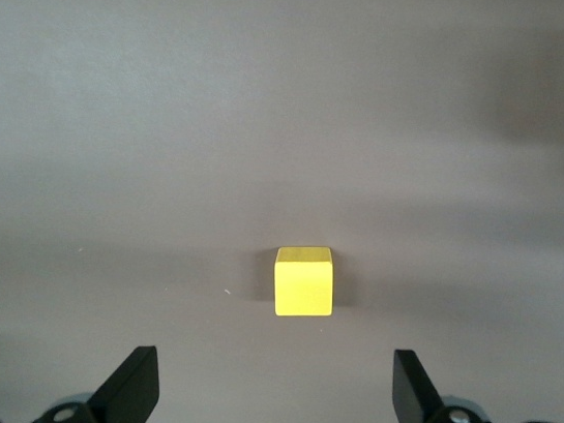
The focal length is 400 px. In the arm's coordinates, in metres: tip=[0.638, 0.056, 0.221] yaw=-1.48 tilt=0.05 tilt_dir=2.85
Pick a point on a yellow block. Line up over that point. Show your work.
Yellow block: at (304, 268)
Where the gripper would land: (296, 237)
Gap right in the image ≈ 0.008 m
Gap up in the image ≈ -0.016 m
Image right, in the arm's axes = (cos(yaw), sin(yaw)) = (cos(-1.48), sin(-1.48)) = (0.091, -0.996)
Image up, in the arm's axes = (-sin(yaw), cos(yaw)) = (0.996, 0.091)
Move = gap right × image right + gap up × image up = 0.008 × (0.091, -0.996) + (-0.016) × (0.996, 0.091) = (-0.015, -0.009) m
Target = tip + move = (0.638, 0.056) + (-0.015, -0.009) = (0.623, 0.047) m
Length of the move = √((-0.015)² + (-0.009)²) = 0.017 m
Lined up to begin with (within 0.02 m)? 0.017 < 0.02, so yes
